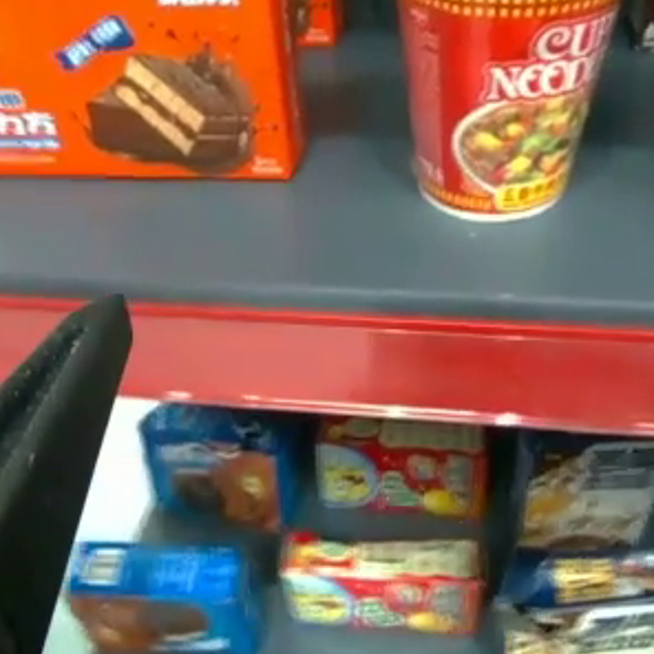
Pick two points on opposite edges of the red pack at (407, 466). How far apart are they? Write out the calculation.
Real span ≈ 15.9 cm
Endpoints: (316, 459), (485, 473)
Apparent span = √((485 − 316)² + (473 − 459)²) = 170 px
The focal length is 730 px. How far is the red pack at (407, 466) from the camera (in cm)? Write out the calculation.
Depth = focal length × real span ÷ apparent span = 730 × 15.9 ÷ 170 = 68.3 cm
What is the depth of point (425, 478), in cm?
68.3
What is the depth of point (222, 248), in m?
0.311
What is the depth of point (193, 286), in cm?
29.4
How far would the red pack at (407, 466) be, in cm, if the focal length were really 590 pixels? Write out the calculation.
Depth = focal length × real span ÷ apparent span = 590 × 15.9 ÷ 170 = 55.2 cm
